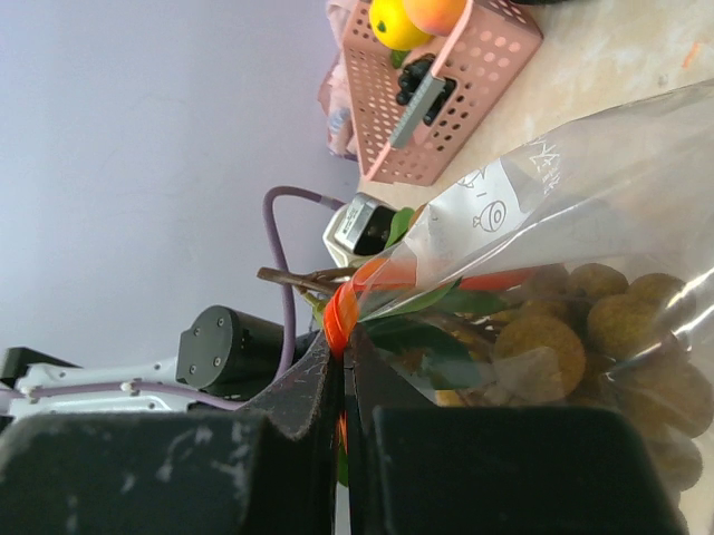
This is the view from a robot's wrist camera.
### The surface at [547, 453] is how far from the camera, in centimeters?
About 3.2 centimeters from the camera.

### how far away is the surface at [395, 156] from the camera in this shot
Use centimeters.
44.9 centimeters from the camera.

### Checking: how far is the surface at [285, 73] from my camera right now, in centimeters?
The camera is 69.5 centimeters from the surface at [285, 73].

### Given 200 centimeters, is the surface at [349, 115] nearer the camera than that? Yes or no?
yes

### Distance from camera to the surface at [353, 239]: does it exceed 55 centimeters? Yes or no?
no

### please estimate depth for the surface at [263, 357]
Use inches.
That's 11.5 inches.

